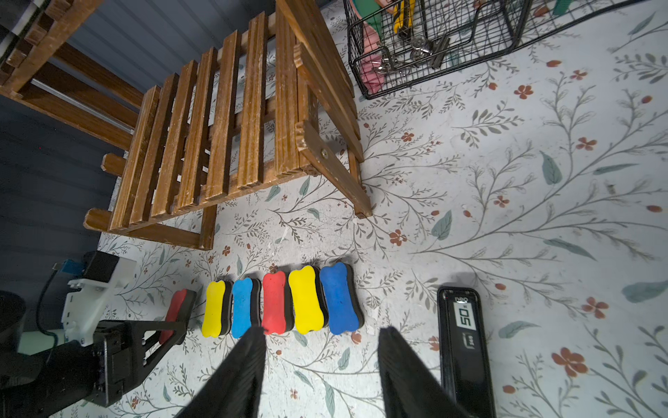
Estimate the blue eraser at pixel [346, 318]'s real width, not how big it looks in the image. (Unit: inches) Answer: 1.4 in
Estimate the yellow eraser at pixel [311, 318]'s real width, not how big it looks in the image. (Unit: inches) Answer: 1.6 in
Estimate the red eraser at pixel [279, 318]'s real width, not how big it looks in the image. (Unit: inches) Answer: 1.5 in
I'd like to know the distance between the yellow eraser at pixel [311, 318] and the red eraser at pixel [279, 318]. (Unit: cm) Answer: 4.6 cm
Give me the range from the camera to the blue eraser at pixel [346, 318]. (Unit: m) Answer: 0.257 m
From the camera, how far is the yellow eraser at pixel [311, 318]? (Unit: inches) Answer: 10.9 in
